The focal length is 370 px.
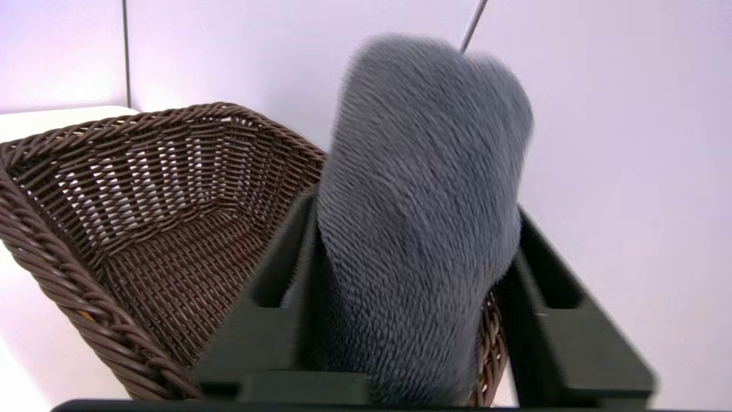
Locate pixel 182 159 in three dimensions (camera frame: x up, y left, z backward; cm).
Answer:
(4.4, 16.1, -31.8)

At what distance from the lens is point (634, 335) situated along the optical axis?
0.770 ft

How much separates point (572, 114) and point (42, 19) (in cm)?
50.1

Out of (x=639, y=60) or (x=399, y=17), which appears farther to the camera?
(x=399, y=17)

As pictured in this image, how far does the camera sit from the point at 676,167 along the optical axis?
0.199 m

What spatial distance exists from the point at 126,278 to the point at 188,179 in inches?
3.85

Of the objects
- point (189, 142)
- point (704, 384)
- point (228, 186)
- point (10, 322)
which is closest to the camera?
point (704, 384)

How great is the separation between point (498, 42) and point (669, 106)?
9.9 centimetres

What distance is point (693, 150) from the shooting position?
0.193 m

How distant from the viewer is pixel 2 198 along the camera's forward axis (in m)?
0.185

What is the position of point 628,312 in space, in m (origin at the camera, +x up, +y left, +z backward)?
(-0.064, -0.163, -0.233)

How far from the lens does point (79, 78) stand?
0.428 m

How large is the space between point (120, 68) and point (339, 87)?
1.050 ft

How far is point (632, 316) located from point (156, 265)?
338mm

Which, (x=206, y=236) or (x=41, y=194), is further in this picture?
(x=206, y=236)

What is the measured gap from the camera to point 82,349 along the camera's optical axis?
0.821ft

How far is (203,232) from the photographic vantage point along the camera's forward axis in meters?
0.338

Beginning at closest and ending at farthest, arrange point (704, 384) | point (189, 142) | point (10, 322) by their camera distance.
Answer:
1. point (704, 384)
2. point (10, 322)
3. point (189, 142)

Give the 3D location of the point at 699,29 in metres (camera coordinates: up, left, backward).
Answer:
(0.088, -0.160, -0.180)

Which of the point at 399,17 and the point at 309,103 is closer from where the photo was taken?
the point at 399,17

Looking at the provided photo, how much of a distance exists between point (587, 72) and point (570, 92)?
1.3cm

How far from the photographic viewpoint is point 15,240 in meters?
0.170

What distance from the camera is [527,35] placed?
22.0cm
